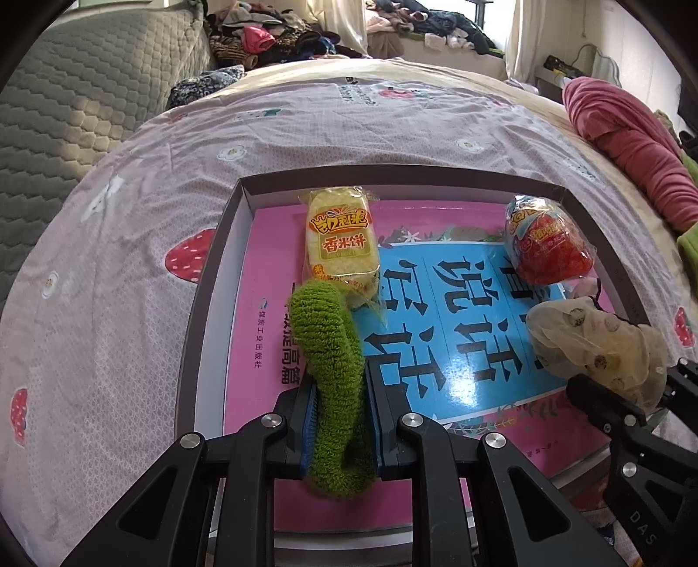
What is the distance between the camera and the surface at (349, 297) (m)?
roughly 0.137m
Checking: how far is the surface at (349, 297) from the surface at (203, 192) (m)?
roughly 0.189m
How far back from the lens is the surface at (203, 192) (m)?
roughly 0.218m
Say how far the surface at (460, 264) is from the surface at (144, 437). (Unit: m)
roughly 0.225m
Please tell me the depth of the surface at (405, 422) as seen from the camera. (Unit: m)
roughly 0.077m
does the surface at (144, 437) exceed 0.2m in distance from the camera
True or false?
false
